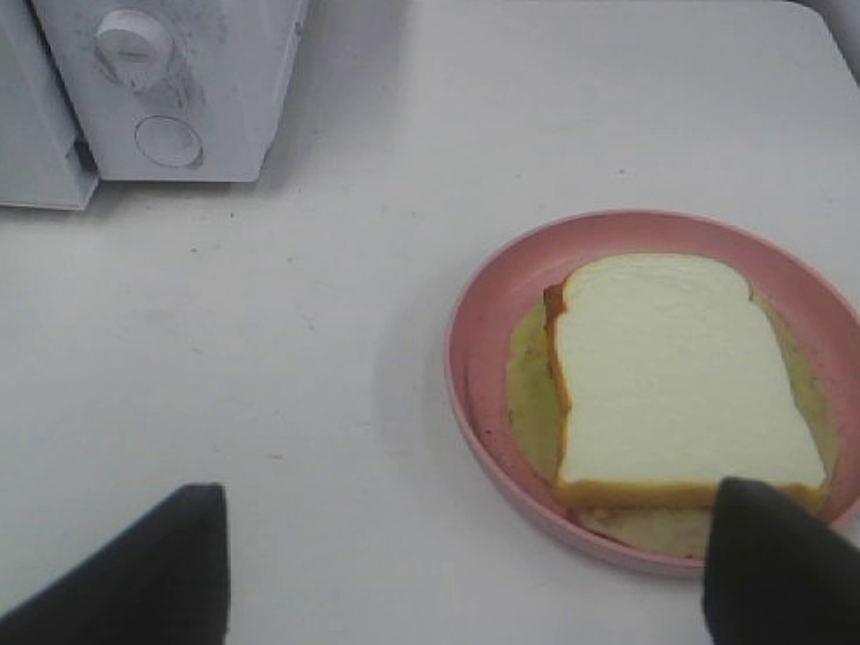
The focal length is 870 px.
[INFO] claw tip to the sandwich located at (668, 374) distance: 0.277 m.
[INFO] lateral move to align with the pink plate located at (486, 308): Right 0.017 m.
[INFO] the pink plate located at (486, 308) forward separation from the fingertips along the approach axis: 0.324 m.
